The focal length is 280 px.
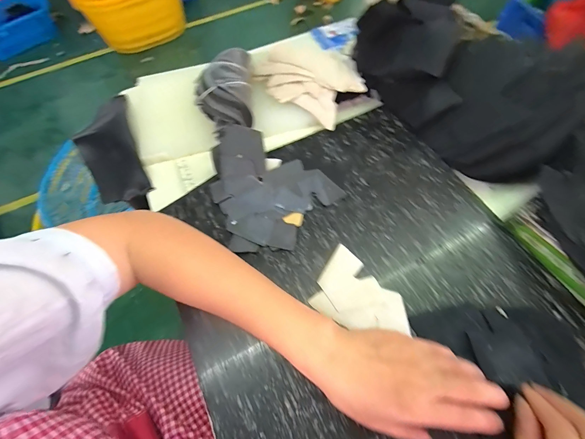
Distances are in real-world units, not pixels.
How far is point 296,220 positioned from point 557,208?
29.7 cm

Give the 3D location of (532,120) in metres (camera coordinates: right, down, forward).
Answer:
(0.281, -0.115, 0.324)

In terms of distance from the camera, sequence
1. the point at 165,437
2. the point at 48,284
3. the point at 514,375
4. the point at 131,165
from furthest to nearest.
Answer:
the point at 131,165
the point at 165,437
the point at 514,375
the point at 48,284

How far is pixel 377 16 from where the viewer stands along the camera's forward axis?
39.4 cm

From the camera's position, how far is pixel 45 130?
5.288 feet

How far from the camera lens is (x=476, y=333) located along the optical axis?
282 millimetres

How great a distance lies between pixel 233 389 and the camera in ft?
0.905

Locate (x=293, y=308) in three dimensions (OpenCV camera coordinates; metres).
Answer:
(0.000, 0.082, 0.254)

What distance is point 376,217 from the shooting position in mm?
359

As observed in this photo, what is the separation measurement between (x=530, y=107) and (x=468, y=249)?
180 mm

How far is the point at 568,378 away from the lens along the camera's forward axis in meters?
0.256

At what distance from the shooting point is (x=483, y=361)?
26.6 centimetres

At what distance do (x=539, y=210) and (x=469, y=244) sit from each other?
0.281ft

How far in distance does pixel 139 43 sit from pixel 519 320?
96.86 inches

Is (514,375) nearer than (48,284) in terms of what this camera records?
No

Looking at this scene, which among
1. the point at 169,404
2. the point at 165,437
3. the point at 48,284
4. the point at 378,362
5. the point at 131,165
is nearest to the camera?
the point at 48,284

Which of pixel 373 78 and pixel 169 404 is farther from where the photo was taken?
pixel 373 78

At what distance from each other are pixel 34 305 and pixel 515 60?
0.519 m

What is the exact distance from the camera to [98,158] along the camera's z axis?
0.410 metres

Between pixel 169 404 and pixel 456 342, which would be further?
pixel 169 404

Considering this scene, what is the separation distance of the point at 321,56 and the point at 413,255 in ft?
1.118

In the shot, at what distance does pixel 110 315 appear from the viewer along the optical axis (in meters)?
1.055

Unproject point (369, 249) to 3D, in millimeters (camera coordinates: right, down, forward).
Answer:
(94, 37, 341)
